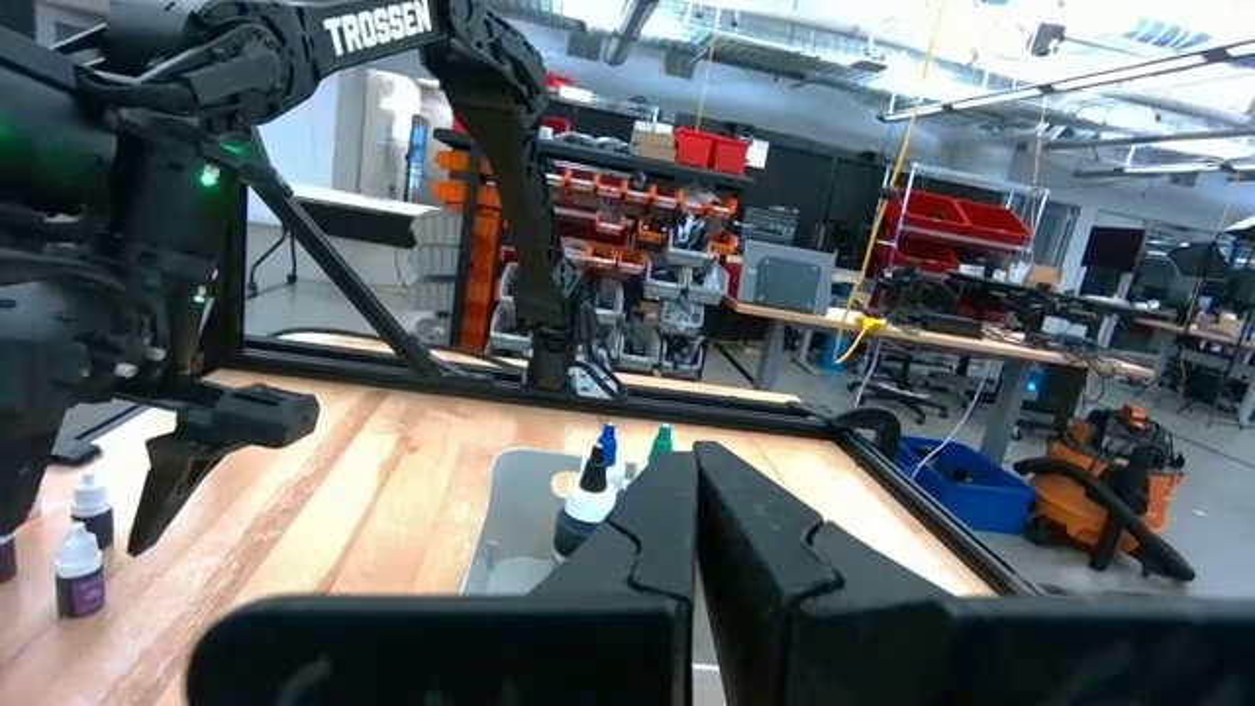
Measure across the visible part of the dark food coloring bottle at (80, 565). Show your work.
True size ≈ 4.8 cm
Endpoints: (80, 522), (80, 616)
Size in the image = 616 - 522 = 94 px
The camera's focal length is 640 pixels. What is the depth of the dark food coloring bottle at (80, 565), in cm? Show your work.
Depth = focal length * true size / size in the image = 640 * 4.8 / 94 = 32.7 cm
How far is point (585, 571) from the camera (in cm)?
6.2
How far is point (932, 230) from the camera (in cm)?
459.9
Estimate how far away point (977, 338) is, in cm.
255.8
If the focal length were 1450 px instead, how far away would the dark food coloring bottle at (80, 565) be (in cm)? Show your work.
Depth = focal length * true size / size in the image = 1450 * 4.8 / 94 = 74.0 cm
